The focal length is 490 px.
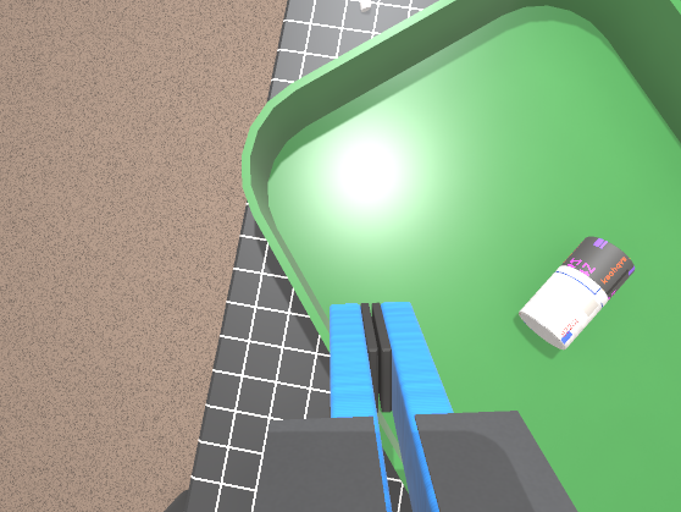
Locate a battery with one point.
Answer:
(576, 291)

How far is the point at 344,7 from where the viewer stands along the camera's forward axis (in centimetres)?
27.1

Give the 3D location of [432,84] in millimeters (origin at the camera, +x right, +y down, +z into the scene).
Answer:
(50, -92, 262)

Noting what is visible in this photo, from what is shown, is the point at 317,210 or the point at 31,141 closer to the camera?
the point at 317,210

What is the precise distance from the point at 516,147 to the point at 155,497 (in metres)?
1.053

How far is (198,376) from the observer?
1041 millimetres

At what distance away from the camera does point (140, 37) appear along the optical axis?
3.680 ft

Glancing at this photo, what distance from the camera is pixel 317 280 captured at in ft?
0.830

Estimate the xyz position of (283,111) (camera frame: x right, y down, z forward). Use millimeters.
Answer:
(-26, -67, 227)

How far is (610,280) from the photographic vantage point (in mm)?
224

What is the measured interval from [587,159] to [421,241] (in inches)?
3.82

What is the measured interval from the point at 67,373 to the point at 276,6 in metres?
0.935

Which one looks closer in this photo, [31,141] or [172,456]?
[172,456]

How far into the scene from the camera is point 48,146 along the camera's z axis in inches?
43.35

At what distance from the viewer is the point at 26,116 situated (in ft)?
3.640

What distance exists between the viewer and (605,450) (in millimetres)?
241

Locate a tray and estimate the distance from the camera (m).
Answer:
(504,191), 0.255 m

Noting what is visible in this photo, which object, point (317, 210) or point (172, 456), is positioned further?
point (172, 456)

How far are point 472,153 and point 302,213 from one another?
0.313ft
